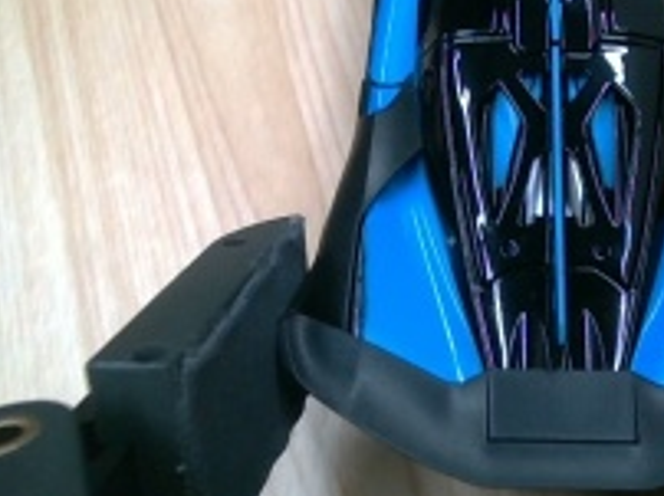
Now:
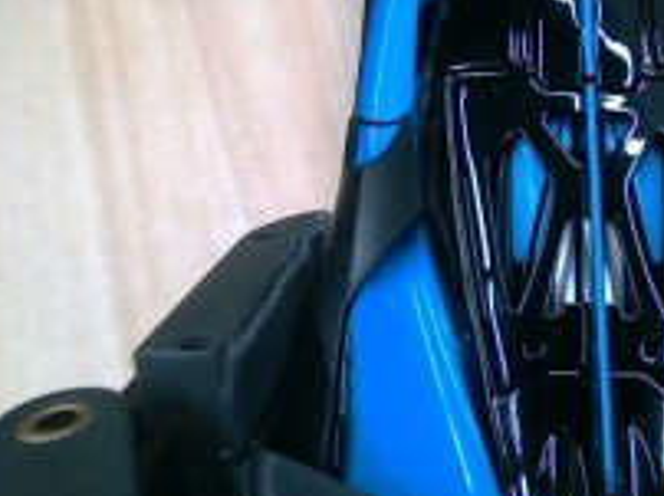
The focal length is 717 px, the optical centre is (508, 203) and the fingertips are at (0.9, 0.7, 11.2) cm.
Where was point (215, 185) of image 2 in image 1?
[174, 141]
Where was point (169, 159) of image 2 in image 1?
[124, 113]
